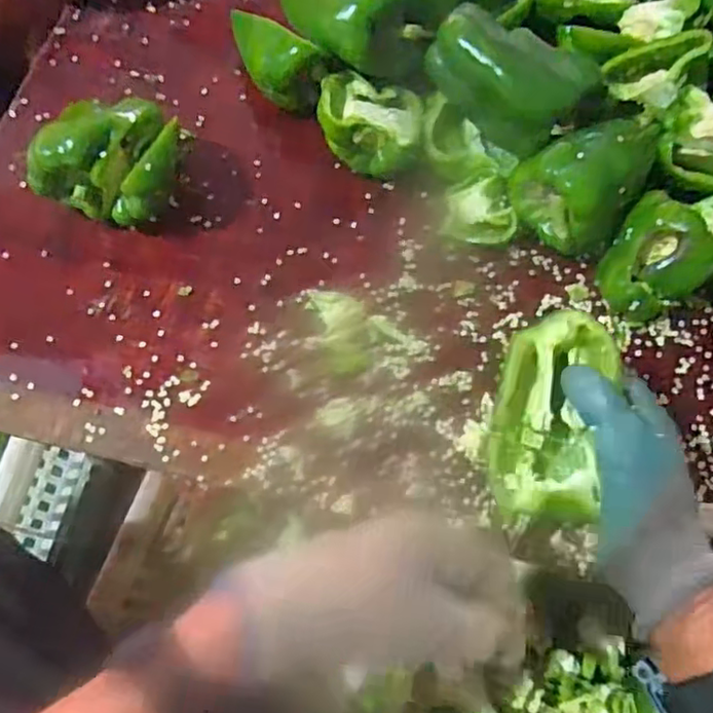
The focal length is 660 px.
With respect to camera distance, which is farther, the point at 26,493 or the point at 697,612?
the point at 26,493

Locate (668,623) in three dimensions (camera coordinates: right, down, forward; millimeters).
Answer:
(152, 130, 323)

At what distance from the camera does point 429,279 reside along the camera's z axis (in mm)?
493

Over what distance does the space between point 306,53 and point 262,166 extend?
9.1 cm

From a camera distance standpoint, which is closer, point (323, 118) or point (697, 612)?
point (697, 612)

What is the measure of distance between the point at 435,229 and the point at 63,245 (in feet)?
0.923

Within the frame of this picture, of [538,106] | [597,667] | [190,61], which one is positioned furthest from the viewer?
[190,61]

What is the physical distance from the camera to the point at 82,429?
0.447 metres

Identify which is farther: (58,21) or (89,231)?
(58,21)

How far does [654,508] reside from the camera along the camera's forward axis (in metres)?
0.340

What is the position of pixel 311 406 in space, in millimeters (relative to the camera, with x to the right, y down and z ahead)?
(-31, 34, 456)

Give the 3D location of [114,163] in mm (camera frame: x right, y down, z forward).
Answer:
(-168, -134, 459)

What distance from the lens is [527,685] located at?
49.2 centimetres

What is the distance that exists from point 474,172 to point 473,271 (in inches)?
2.98

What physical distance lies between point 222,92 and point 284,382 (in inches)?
10.48

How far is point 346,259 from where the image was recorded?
500mm

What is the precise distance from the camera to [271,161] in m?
0.533

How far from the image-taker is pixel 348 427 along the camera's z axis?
1.474ft

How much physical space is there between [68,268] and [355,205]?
8.71 inches

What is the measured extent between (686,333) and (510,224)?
0.486 ft

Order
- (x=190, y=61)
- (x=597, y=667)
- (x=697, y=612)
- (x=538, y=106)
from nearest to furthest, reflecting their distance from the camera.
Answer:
(x=697, y=612) → (x=538, y=106) → (x=597, y=667) → (x=190, y=61)

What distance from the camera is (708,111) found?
474mm

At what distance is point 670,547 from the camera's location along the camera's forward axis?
332mm
